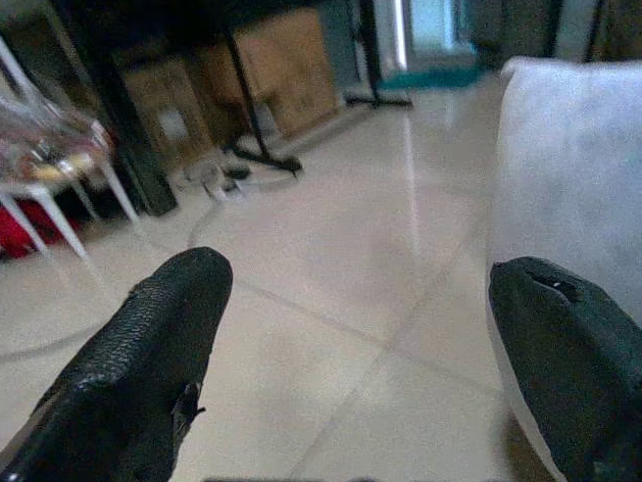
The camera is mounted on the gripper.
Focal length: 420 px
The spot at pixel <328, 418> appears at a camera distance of 677 mm.
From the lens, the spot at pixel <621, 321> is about 69 mm away.
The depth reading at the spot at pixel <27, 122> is 1043 mm.
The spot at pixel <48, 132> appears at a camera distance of 1093 mm.
